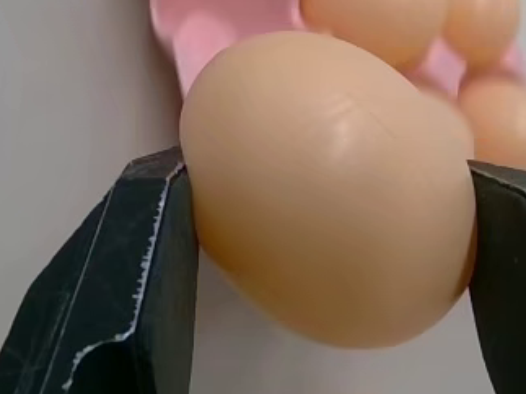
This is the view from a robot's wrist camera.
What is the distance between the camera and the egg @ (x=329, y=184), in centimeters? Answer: 8.2 cm
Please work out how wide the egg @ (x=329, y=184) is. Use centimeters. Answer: 3.9 cm
